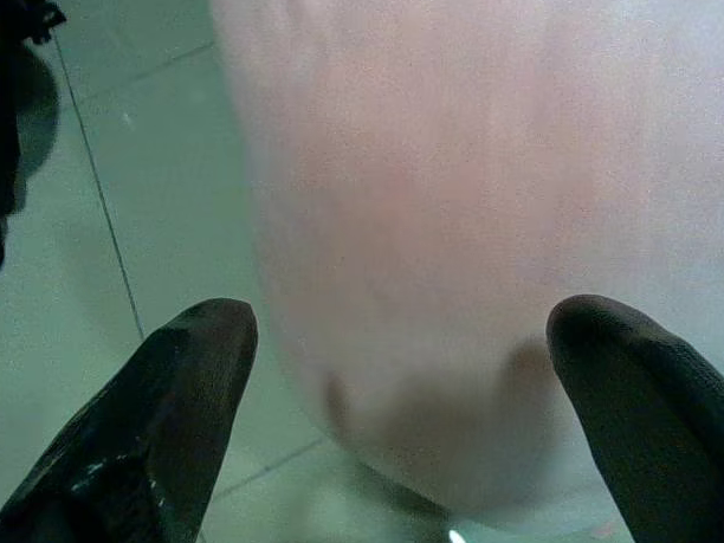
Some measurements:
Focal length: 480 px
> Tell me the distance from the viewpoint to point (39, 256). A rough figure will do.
Approximately 58 cm.
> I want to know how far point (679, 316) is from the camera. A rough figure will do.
I'd say 12 cm.
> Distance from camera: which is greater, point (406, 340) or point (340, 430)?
I'd go with point (340, 430).
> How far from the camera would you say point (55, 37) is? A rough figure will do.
78 cm.
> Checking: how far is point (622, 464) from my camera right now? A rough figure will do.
Approximately 8 cm.
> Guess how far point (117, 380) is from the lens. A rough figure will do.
Depth: 7 cm.
